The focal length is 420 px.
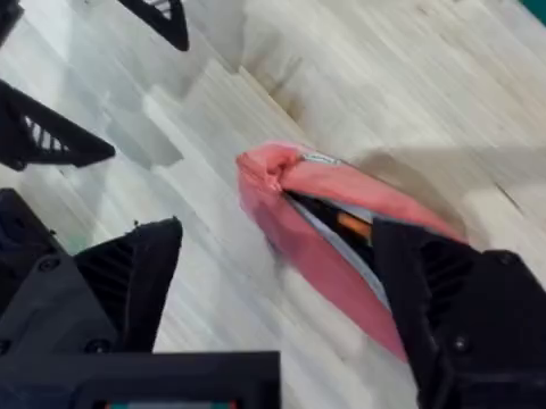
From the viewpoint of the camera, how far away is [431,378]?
112 mm

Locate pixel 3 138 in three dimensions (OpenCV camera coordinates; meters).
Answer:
(-0.177, -0.044, 0.273)

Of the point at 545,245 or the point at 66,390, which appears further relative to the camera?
the point at 545,245

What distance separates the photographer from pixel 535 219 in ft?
1.15

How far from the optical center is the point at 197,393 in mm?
90

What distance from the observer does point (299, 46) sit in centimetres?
38.7

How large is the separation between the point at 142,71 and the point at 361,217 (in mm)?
279

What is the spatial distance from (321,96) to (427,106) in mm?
94

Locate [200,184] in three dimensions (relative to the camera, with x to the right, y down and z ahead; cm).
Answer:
(-7.4, -2.0, 42.5)

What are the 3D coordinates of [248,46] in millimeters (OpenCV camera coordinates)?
(-24, -153, 399)

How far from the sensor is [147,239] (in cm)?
16.3

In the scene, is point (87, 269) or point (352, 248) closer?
point (87, 269)

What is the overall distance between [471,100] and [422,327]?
0.29m

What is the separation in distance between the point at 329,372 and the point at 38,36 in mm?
472

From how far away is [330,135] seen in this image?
1.270 feet

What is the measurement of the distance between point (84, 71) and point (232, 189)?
209 mm

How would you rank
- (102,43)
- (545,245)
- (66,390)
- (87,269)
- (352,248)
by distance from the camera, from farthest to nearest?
(102,43), (545,245), (352,248), (87,269), (66,390)

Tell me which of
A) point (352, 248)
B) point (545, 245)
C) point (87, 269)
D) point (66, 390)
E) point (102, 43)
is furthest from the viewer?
point (102, 43)

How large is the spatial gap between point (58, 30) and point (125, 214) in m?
0.21

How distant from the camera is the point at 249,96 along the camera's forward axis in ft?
1.32

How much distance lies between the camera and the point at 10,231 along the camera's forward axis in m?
0.47

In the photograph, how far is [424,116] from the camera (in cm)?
36.5
